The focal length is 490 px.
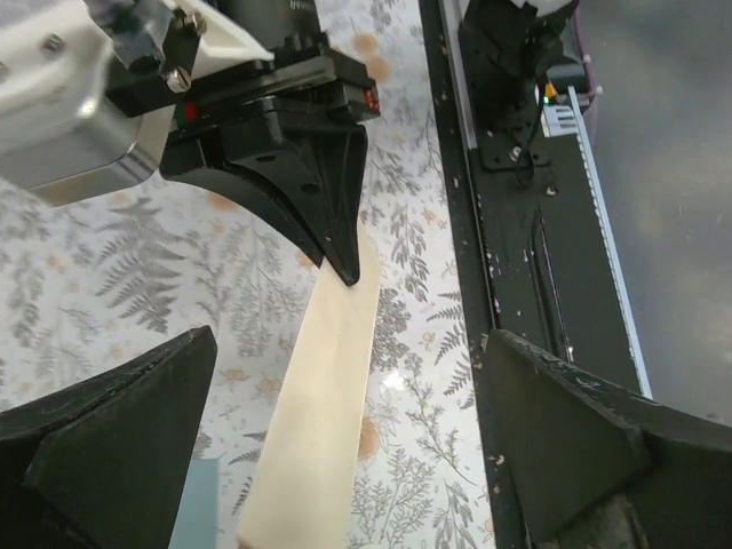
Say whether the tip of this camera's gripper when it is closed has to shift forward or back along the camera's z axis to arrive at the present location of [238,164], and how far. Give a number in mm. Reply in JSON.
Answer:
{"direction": "forward", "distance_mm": 39}

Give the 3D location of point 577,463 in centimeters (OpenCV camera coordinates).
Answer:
(3.9, 3.5, 9.0)

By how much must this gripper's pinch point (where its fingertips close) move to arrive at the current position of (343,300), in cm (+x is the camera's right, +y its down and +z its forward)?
(-0.6, -0.7, 10.3)

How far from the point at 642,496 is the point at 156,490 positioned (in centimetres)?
9.3

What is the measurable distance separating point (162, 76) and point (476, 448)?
16.42 inches

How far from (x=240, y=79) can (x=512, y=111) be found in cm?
43.7

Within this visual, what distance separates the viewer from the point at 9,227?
1.729ft

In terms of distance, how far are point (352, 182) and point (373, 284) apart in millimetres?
67

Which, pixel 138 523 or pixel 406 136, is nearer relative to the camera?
pixel 138 523

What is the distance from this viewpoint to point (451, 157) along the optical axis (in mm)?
541

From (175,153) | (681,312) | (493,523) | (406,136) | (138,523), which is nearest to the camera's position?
(138,523)

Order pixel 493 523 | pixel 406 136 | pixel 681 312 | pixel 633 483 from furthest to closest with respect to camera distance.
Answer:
pixel 406 136
pixel 681 312
pixel 493 523
pixel 633 483

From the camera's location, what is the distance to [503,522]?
0.44 meters

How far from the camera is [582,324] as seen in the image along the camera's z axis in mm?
477

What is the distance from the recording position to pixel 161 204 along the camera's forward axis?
0.53 metres

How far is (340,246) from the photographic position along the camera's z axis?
0.781 ft

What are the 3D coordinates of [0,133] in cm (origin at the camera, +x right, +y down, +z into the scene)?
(-8.7, -3.4, 11.4)

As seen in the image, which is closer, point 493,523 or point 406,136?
point 493,523

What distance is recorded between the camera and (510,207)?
0.52 metres

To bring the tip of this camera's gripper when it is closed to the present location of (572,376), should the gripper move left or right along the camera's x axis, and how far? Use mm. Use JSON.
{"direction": "right", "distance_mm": 49}

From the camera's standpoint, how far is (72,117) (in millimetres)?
107

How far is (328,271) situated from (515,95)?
14.68 inches

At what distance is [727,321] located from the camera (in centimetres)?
47.5

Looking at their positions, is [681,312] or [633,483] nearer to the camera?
[633,483]

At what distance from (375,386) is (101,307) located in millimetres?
293

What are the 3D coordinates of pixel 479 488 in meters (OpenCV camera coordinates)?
(0.101, 0.191, 0.438)

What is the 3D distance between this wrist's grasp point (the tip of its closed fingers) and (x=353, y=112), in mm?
106
